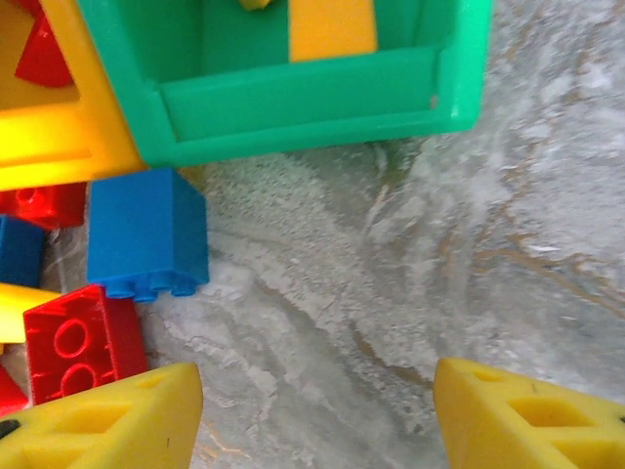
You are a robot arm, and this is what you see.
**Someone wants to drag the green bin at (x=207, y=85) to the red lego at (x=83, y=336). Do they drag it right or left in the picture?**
left

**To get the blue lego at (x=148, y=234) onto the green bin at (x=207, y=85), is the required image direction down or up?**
up

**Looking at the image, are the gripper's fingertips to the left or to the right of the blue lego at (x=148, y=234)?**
right

